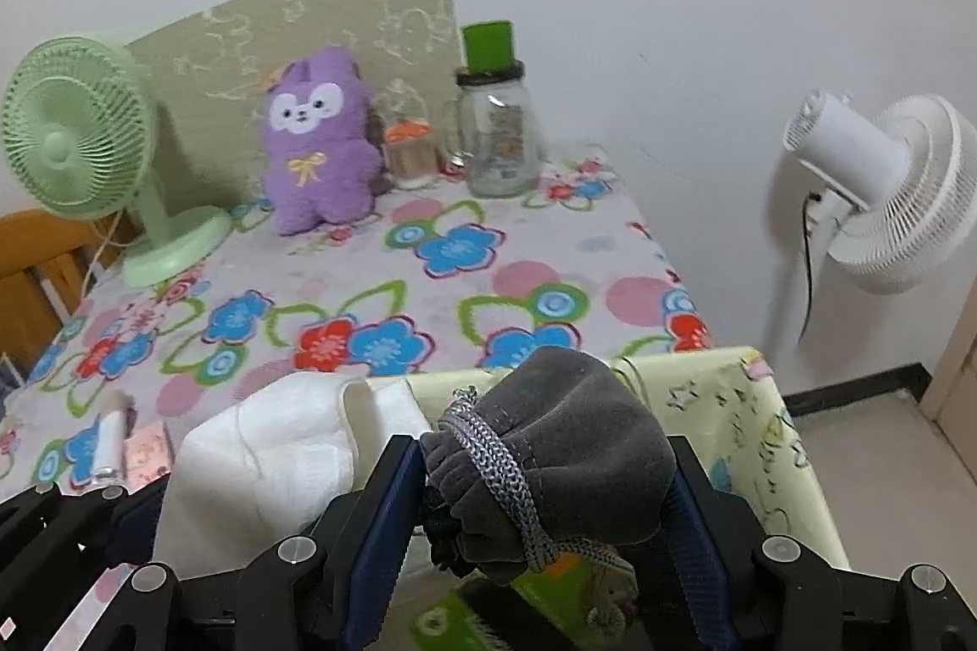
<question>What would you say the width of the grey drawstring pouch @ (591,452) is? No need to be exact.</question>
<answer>5 cm</answer>
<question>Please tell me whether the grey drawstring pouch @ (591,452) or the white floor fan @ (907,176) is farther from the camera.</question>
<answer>The white floor fan</answer>
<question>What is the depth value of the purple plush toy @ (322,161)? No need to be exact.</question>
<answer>51 cm</answer>
